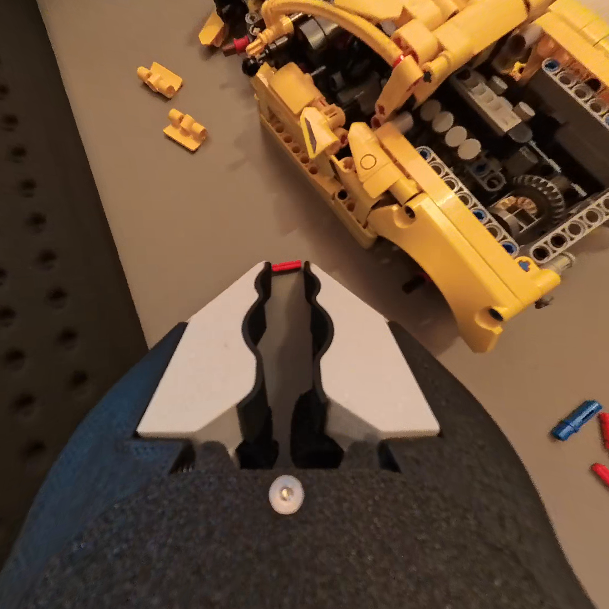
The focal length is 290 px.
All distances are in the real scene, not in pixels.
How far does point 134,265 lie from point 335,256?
0.113m

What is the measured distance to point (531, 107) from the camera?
0.130 meters

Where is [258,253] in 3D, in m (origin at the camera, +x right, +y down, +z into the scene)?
(-0.026, -0.029, 0.157)

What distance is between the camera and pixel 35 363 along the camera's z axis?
0.129m

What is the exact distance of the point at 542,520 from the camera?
53 mm

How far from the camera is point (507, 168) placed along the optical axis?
12.9 cm

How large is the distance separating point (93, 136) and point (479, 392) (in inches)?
10.28

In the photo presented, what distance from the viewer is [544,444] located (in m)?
0.140

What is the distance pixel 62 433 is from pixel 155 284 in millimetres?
79

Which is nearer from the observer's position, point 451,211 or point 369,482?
point 369,482

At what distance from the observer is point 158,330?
153mm

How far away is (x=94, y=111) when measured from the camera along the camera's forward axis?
171mm

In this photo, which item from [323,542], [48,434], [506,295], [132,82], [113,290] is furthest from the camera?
[132,82]

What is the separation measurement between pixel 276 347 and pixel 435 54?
13.3 cm

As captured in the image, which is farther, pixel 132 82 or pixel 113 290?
pixel 132 82

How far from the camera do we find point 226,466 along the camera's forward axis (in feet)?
0.186

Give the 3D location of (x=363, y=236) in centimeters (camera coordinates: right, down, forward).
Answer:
(2.9, -3.4, 14.3)

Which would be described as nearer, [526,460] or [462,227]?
[462,227]

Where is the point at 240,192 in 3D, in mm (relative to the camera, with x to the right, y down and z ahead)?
(-37, -65, 162)

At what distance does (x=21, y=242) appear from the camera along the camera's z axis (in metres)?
0.138

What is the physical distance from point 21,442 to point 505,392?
221 mm

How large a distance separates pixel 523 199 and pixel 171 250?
7.02 inches

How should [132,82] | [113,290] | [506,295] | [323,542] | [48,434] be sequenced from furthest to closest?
[132,82] → [113,290] → [48,434] → [506,295] → [323,542]
